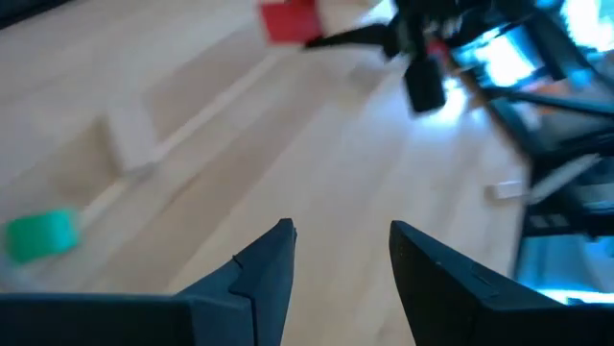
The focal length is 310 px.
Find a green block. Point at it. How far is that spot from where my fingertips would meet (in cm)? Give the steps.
Where the fingertips would meet: pixel (338, 230), depth ≈ 11.0 cm
Green block: pixel (41, 234), depth ≈ 22.2 cm
Forward = object depth - fingertip depth = 22.2 - 11.0 = 11.2 cm
Right of the fingertips ≈ -20.4 cm
Down from the fingertips ≈ 2.3 cm
Straight-line distance = √(forward² + right² + down²) = √(11.2² + (-20.4)² + 2.3²) = 23.4 cm
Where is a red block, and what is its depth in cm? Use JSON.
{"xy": [291, 18], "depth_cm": 23.8}
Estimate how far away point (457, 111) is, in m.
0.641
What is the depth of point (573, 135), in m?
0.733
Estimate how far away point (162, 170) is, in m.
0.294
